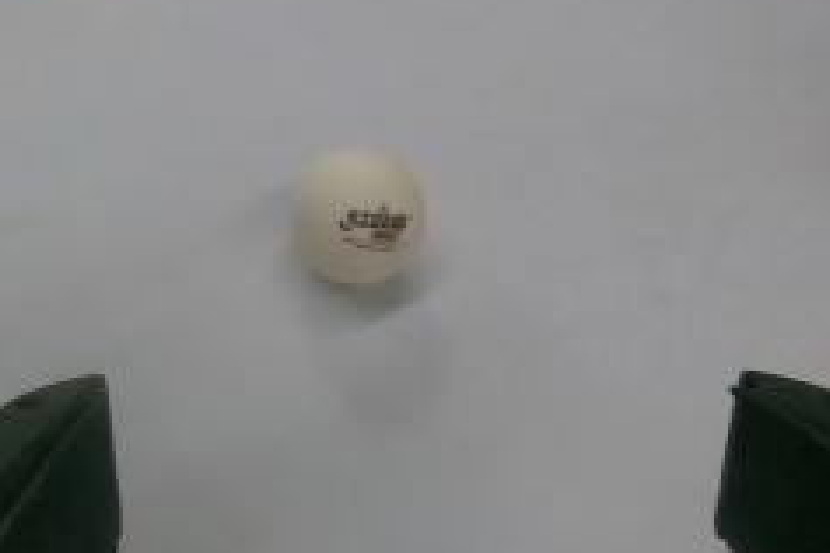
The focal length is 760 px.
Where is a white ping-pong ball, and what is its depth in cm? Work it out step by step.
Location: (362, 201)
Endpoints: (358, 148), (358, 285)
Apparent span = 285 − 148 = 137 px
Actual span ≈ 3.8 cm
Depth = focal length × actual span / apparent span = 760 × 3.8 / 137 = 21.1 cm
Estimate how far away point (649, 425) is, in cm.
22.0
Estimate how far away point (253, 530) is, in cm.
19.0
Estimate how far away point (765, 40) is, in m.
0.337
